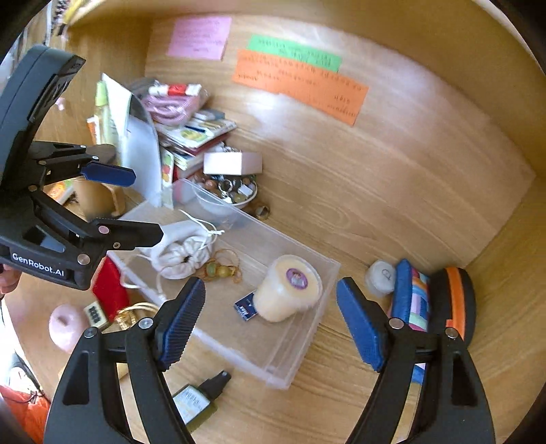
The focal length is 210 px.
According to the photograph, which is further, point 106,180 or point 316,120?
point 316,120

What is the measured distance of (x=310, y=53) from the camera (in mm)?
210

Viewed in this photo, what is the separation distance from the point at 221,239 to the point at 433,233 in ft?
1.13

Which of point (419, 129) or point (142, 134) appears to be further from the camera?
point (142, 134)

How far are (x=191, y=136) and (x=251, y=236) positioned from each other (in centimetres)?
16.8

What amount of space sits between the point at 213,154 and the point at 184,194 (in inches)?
2.96

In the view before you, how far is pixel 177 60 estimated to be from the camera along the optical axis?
0.28 m

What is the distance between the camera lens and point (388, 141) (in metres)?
0.24

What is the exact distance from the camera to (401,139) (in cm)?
22.7

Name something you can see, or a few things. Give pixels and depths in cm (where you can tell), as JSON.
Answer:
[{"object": "beaded charm", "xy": [218, 270], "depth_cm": 27.1}, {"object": "white box", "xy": [223, 163], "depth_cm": 29.8}, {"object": "purple label", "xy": [297, 278], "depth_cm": 22.4}, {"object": "white drawstring pouch", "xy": [180, 253], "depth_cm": 24.2}, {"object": "small blue card", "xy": [245, 309], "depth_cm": 24.7}, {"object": "clear plastic bin", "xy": [328, 273]}]

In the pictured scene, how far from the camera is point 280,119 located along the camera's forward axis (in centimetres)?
29.1

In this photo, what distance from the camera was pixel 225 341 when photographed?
0.22m

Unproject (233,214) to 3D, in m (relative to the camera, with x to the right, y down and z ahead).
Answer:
(-0.049, -0.018, 0.279)

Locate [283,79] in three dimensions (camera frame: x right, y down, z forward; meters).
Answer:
(0.019, -0.214, 0.250)

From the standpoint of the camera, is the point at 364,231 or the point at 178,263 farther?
the point at 364,231

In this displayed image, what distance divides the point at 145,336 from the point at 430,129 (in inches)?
13.32

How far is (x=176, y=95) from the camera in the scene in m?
0.27

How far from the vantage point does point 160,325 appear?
6.7cm
